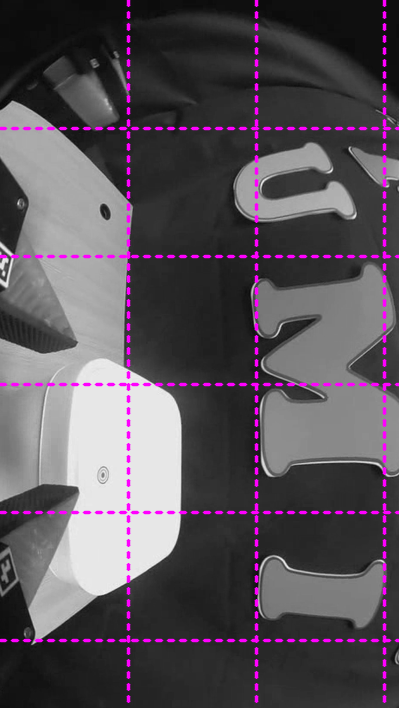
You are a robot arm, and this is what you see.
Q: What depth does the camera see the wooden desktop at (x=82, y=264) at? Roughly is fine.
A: 56 centimetres
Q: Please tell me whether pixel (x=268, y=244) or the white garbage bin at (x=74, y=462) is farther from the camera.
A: pixel (x=268, y=244)
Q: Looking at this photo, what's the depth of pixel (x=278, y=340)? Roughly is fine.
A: 45 centimetres
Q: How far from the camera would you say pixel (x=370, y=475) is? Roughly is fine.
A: 32 centimetres
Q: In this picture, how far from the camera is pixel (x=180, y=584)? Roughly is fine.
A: 45 centimetres
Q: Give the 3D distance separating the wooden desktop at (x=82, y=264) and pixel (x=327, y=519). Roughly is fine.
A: 73 centimetres
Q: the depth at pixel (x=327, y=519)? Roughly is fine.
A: 34 centimetres
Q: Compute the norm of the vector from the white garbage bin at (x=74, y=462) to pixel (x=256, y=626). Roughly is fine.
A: 53 centimetres
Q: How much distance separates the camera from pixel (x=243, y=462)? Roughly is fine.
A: 44 centimetres
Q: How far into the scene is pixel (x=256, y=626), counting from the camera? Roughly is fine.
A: 33 centimetres
